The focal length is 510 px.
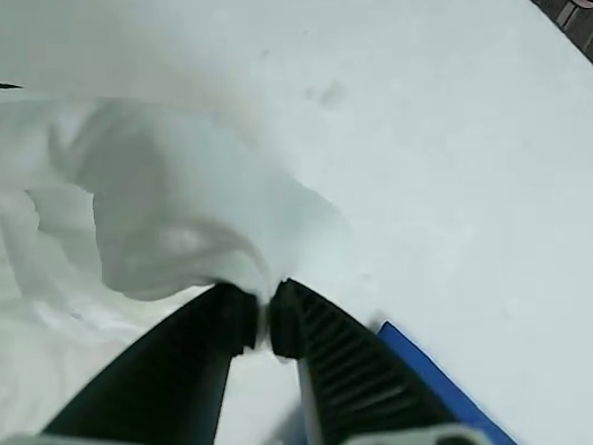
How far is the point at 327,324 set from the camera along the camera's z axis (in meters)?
0.117

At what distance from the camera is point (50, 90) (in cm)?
24.8

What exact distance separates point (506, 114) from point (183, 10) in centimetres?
20.0

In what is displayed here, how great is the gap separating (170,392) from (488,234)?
26.2 centimetres

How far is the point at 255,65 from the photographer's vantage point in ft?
0.906

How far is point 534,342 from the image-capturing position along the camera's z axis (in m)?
0.319

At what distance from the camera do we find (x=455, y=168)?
0.308 meters

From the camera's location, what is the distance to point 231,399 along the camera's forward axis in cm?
26.5

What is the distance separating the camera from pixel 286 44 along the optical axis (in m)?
0.281

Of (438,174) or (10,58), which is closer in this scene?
(10,58)

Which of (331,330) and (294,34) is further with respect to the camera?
(294,34)

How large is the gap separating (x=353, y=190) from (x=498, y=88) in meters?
0.116

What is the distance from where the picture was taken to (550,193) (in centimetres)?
32.6

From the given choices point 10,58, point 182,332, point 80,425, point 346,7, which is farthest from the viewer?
point 346,7

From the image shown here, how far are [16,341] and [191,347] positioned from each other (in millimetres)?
172

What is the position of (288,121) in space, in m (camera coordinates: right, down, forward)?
(-0.005, -0.055, 0.280)

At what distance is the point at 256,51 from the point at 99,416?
0.229m

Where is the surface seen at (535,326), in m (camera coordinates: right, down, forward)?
(0.149, 0.065, 0.320)

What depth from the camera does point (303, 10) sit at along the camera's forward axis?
11.20 inches

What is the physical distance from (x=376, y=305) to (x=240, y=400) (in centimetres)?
9.1

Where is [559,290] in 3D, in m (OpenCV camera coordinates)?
(0.167, 0.043, 0.325)

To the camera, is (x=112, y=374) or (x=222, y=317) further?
(x=222, y=317)

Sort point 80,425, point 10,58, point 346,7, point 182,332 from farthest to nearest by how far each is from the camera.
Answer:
1. point 346,7
2. point 10,58
3. point 182,332
4. point 80,425
